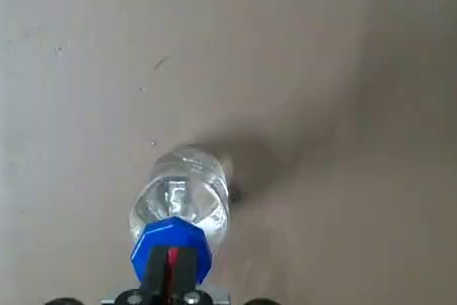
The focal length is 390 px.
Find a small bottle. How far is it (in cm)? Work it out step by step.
Pixel: (187, 187)
Opposite edges: (141, 190), (228, 203)
Span in the image = sqrt((228 - 141)^2 + (203 - 190)^2) = 88 px
Physical span: about 5.0 cm
Depth = focal length * physical span / span in the image = 390 * 5.0 / 88 = 22.2 cm
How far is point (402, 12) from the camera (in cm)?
24.9
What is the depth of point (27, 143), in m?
0.276
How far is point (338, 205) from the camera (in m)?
0.277
